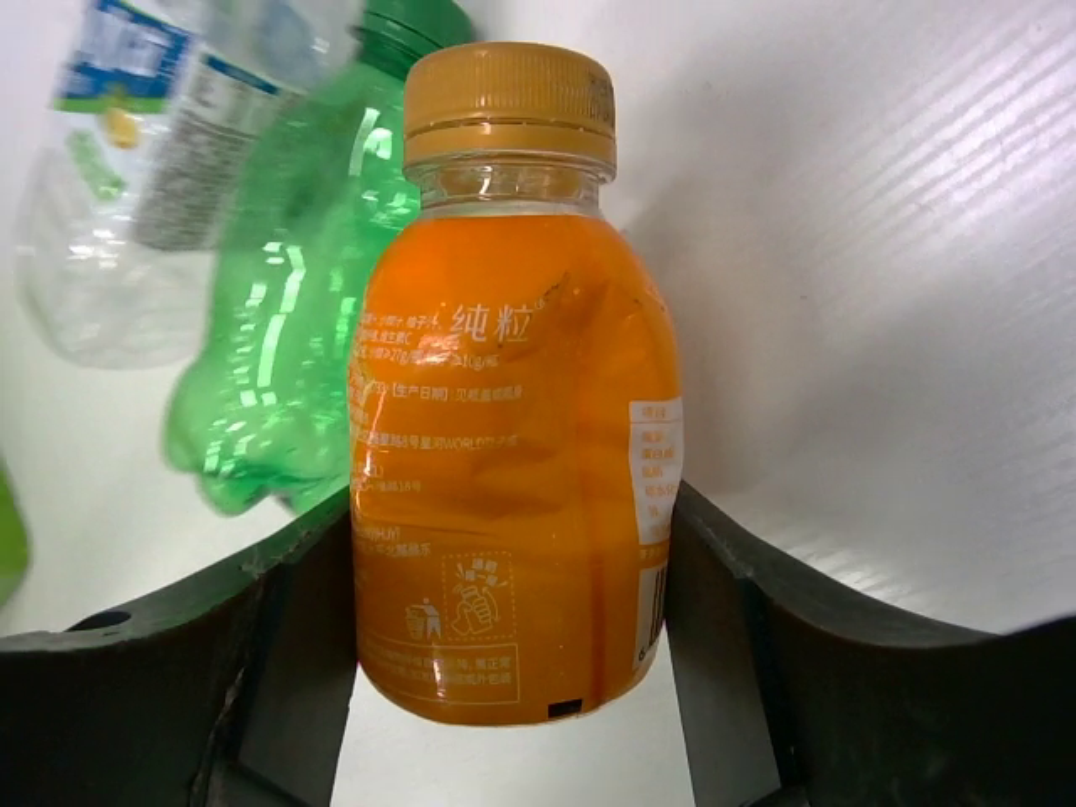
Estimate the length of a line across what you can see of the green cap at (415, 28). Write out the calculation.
Real size: about 3.1 cm
Edges: (360, 28), (471, 28)
Size in the image = 471 - 360 = 111 px
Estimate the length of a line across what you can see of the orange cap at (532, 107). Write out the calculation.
Real size: about 3.6 cm
Edges: (405, 103), (613, 110)
Size in the image = sqrt((613 - 405)^2 + (110 - 103)^2) = 208 px
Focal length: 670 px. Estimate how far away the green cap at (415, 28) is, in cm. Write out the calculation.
Distance from the camera = focal length * real size / size in the image = 670 * 3.1 / 111 = 18.7 cm
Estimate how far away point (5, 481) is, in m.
0.429
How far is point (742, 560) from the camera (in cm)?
9.4
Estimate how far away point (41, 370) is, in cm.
38.1
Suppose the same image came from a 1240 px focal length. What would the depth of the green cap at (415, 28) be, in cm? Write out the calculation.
Distance from the camera = focal length * real size / size in the image = 1240 * 3.1 / 111 = 34.6 cm
